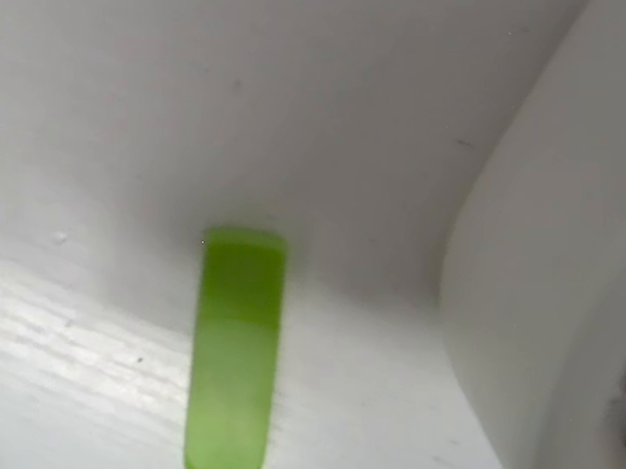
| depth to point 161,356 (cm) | 12.9 |
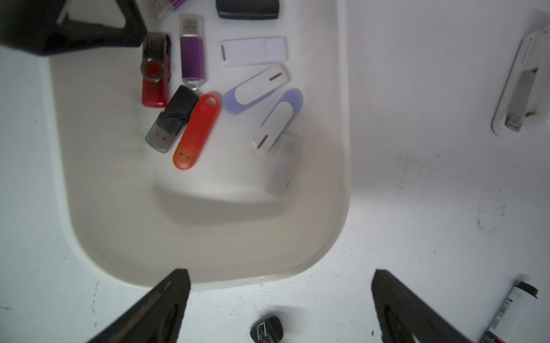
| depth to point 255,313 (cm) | 18.5 |
